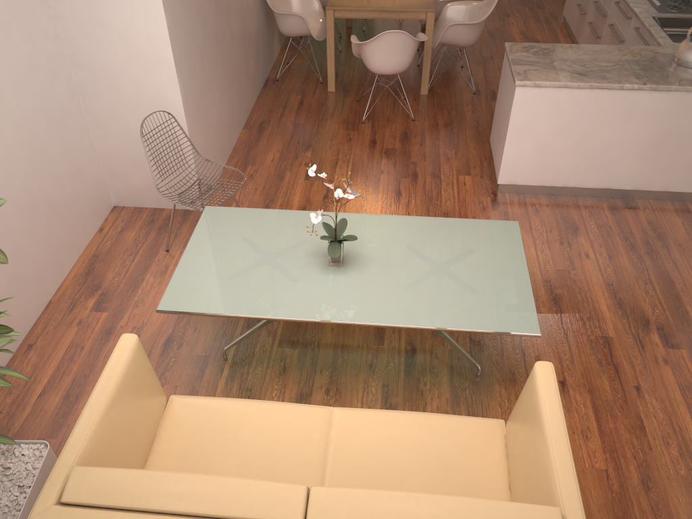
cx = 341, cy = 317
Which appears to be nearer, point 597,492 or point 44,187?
point 597,492

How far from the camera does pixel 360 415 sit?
2.64m

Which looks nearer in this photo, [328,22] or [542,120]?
[542,120]

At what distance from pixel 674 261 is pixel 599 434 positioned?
1.72m

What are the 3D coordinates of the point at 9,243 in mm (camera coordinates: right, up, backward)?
(-1899, 422, -3406)

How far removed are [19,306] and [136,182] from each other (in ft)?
4.55

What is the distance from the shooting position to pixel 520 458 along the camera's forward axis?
7.67ft

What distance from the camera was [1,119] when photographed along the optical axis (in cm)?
328

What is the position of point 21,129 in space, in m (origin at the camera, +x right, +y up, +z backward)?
(-1.85, 1.09, -3.45)

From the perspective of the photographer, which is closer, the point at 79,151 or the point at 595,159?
the point at 79,151

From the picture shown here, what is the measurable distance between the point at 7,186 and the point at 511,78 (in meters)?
3.40

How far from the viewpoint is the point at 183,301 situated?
2.99 meters

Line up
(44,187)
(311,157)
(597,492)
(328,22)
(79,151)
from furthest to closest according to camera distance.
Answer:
(328,22), (311,157), (79,151), (44,187), (597,492)

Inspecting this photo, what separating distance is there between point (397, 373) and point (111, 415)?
1630 millimetres

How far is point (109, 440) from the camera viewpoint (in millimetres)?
2243

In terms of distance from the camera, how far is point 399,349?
3510mm

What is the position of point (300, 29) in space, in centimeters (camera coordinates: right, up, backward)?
(-41, 289, -598)

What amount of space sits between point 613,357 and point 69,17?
12.7 feet

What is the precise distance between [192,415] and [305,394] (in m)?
0.77

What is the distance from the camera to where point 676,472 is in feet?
9.50

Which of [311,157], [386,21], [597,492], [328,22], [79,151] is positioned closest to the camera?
[597,492]

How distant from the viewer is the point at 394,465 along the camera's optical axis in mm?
2454

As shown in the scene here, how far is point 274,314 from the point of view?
9.56 feet
